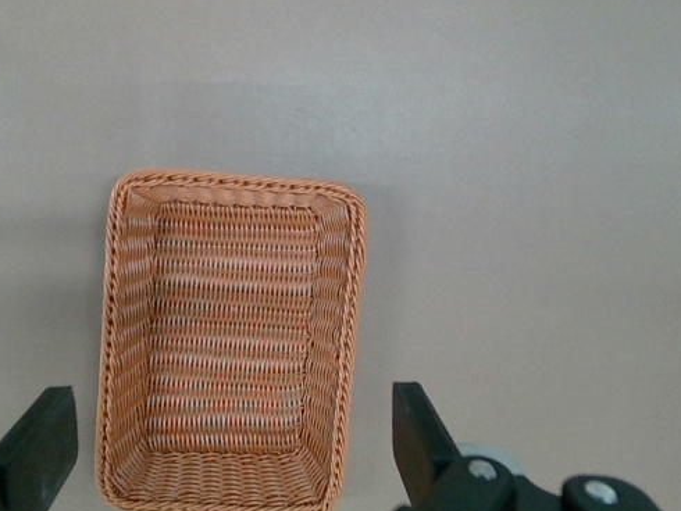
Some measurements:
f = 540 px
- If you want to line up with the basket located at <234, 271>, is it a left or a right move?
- Left.
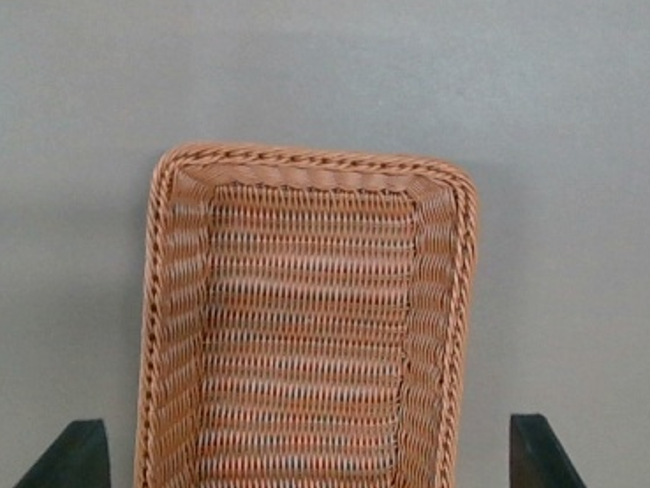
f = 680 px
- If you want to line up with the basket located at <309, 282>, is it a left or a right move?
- Left.
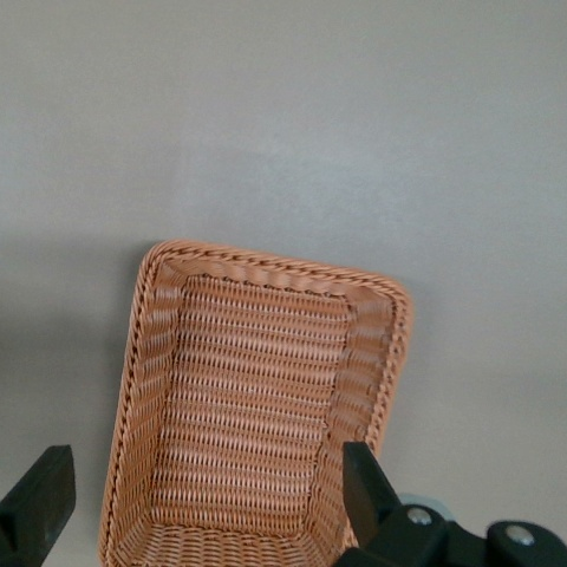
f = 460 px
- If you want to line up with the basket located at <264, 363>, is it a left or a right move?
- Right.
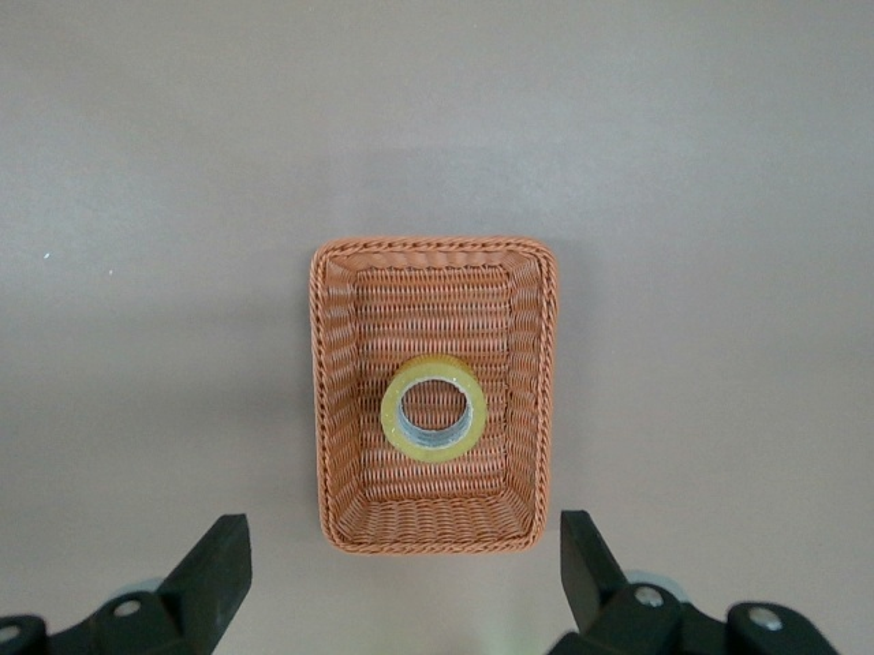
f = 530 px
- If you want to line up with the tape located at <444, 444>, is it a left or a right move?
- Right.
